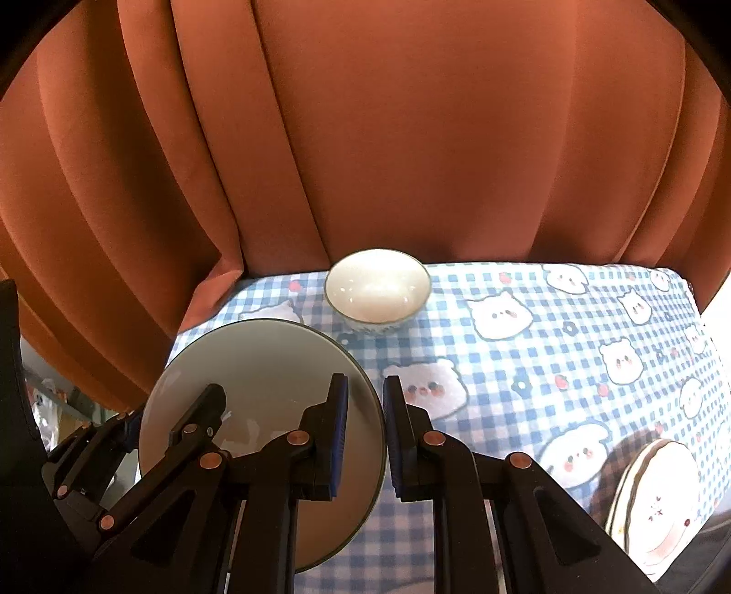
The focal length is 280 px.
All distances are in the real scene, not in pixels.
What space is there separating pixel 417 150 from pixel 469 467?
1.085 feet

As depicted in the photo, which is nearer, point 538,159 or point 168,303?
point 538,159

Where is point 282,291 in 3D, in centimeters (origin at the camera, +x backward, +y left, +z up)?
(-43.0, 12.7, 3.4)

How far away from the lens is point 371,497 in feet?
0.31

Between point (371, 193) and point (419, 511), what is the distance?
0.38 m

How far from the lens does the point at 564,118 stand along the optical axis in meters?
0.22

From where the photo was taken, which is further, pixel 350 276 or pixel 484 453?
pixel 350 276

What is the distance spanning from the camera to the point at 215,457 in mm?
67

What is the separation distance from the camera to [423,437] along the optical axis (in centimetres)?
7.9

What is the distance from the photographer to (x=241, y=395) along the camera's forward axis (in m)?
0.15

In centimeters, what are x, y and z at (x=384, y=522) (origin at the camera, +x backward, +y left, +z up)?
(-22.2, -2.1, -20.6)

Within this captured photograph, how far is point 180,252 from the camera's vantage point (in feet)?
1.36

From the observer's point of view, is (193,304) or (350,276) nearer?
(350,276)

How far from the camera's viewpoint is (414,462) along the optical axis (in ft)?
0.23

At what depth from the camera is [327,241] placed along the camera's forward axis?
1.334 ft

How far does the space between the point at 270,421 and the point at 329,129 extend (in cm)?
29.5

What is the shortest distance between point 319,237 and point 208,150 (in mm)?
202

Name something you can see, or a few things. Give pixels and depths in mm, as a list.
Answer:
- table [526,366]: 317 mm
